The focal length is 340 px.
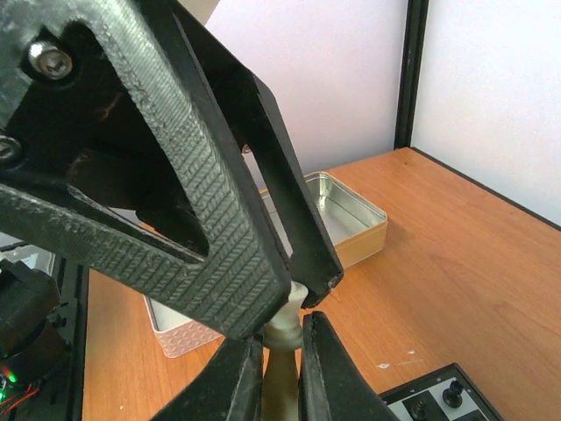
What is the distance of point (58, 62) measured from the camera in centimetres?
6.8

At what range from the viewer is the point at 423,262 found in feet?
1.661

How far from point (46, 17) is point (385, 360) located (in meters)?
0.420

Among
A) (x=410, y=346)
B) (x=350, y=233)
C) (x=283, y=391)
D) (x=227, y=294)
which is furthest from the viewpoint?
(x=350, y=233)

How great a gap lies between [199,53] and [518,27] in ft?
2.088

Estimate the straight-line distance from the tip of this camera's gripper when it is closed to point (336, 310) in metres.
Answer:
0.376

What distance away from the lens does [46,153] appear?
0.076 metres

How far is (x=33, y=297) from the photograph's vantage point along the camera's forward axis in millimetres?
353

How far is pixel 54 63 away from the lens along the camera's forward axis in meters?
0.068

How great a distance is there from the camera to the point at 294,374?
0.281 ft

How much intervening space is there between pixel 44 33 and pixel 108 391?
16.82 inches

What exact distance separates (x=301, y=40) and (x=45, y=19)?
66.0 centimetres

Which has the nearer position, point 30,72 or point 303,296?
point 30,72

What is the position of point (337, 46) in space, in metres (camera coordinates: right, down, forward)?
(0.114, -0.325, 0.686)

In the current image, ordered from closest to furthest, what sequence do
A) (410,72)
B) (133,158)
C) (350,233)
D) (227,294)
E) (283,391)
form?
(227,294) → (283,391) → (133,158) → (350,233) → (410,72)

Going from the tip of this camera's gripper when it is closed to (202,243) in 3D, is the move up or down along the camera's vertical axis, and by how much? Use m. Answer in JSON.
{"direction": "up", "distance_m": 0.021}

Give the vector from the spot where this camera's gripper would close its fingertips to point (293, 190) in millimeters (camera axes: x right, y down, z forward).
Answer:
(3, -38, 10)

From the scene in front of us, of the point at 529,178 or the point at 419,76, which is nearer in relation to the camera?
the point at 529,178

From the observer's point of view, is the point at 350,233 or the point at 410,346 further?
the point at 350,233

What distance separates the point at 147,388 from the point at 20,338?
0.140m

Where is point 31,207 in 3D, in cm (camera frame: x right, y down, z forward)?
(-5.0, 0.0, 6.9)

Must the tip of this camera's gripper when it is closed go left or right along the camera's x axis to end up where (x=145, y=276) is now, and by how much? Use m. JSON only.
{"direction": "left", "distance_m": 0.027}

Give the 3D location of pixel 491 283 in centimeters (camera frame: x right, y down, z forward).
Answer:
(28.8, 10.2, 46.4)

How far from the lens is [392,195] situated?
0.656 meters

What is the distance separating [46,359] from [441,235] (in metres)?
0.566

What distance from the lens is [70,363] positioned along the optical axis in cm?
41.0

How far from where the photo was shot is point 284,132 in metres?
0.119
